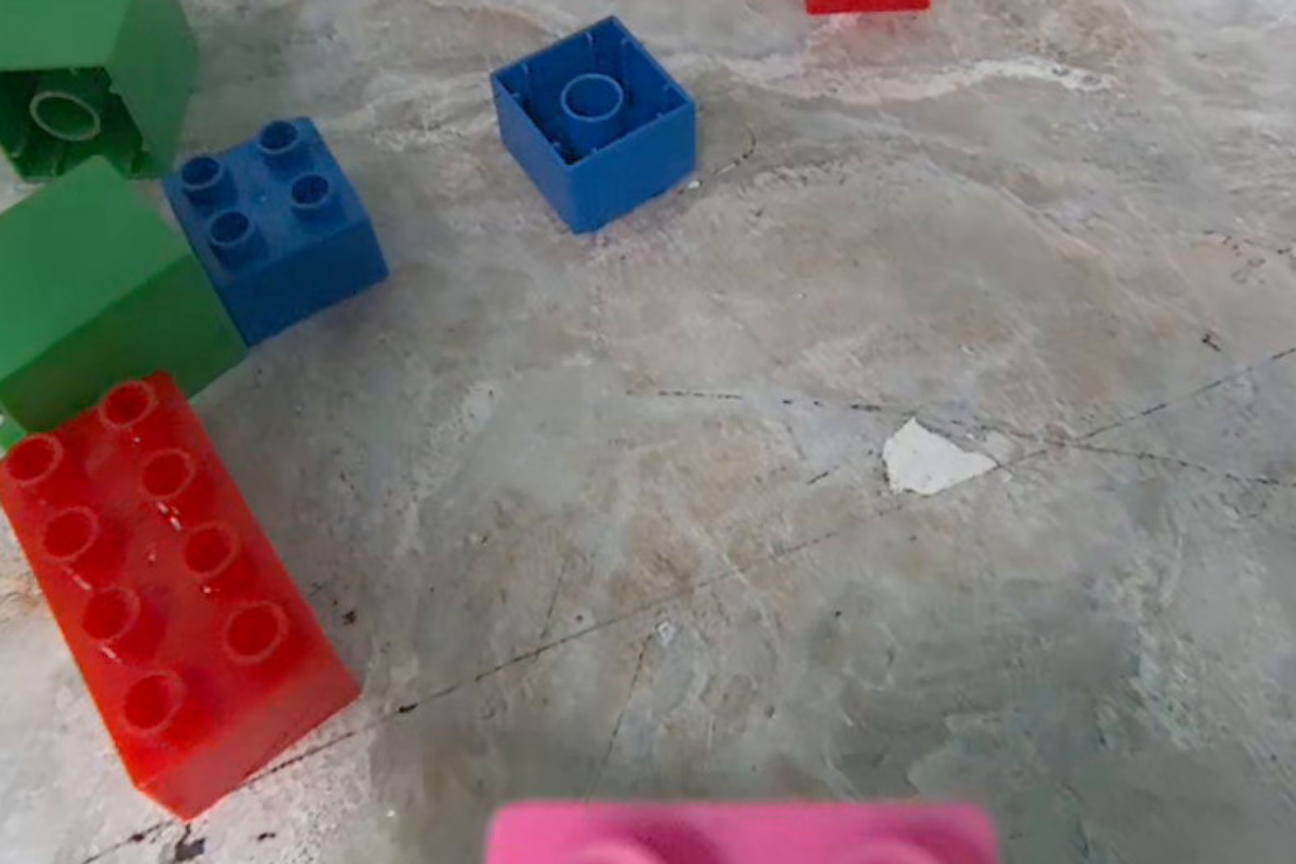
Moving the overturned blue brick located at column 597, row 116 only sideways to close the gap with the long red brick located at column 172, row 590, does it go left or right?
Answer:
left
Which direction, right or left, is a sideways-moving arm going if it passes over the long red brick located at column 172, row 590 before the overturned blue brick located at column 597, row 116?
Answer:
right
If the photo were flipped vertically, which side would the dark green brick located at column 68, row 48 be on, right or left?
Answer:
left
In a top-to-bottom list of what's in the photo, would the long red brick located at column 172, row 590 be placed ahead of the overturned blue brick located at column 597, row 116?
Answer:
no
